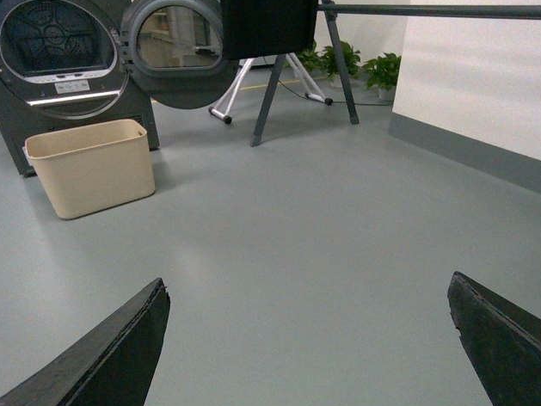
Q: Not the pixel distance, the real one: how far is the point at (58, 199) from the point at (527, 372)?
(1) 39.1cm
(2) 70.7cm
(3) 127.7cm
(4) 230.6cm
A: 3
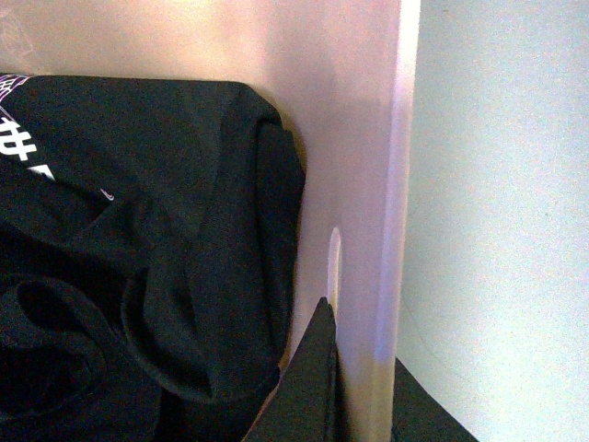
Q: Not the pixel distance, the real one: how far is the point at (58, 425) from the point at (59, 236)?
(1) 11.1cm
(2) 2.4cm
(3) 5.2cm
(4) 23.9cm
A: 1
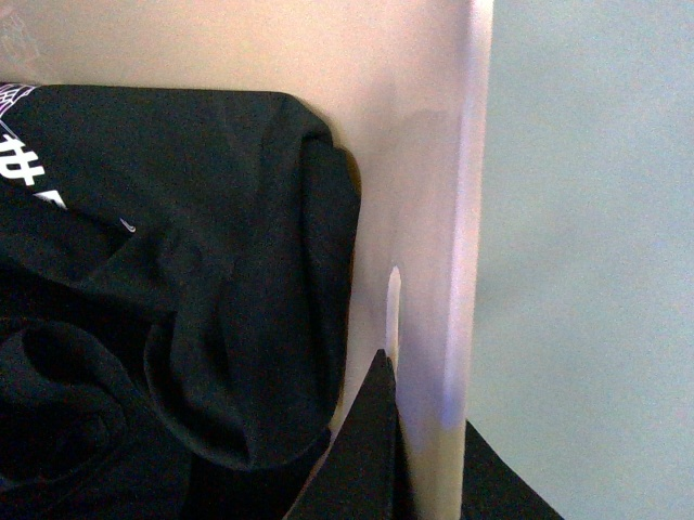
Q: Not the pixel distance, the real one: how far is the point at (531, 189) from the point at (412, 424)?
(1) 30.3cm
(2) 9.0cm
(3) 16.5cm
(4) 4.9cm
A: 1
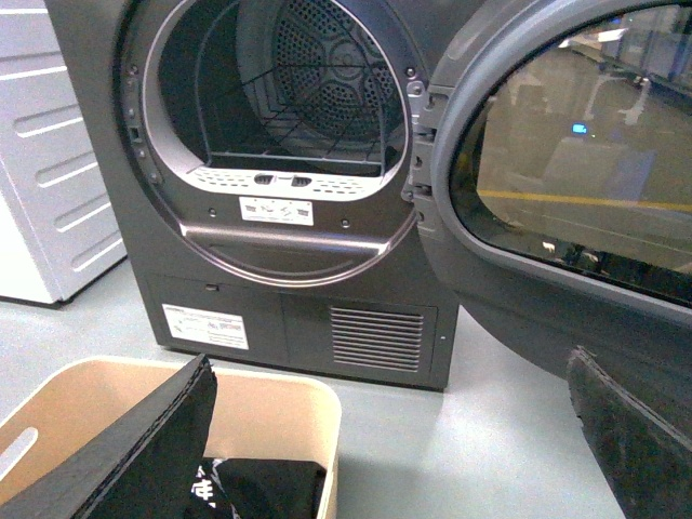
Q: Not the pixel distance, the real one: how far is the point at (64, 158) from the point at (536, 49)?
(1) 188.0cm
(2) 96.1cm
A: 2
